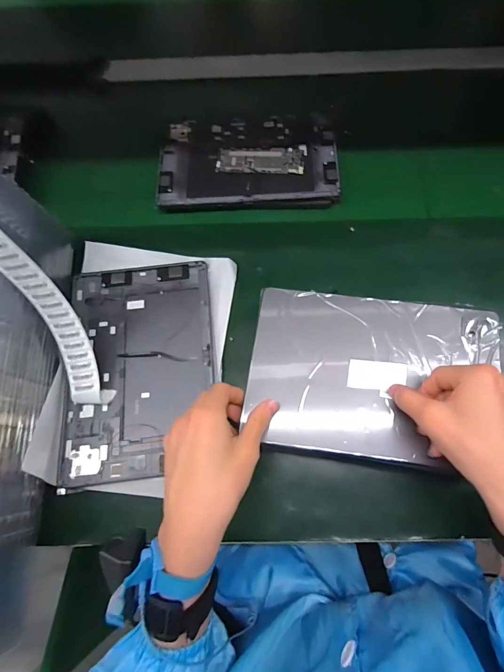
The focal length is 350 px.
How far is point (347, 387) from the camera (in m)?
0.350
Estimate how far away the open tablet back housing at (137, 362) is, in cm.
41.2
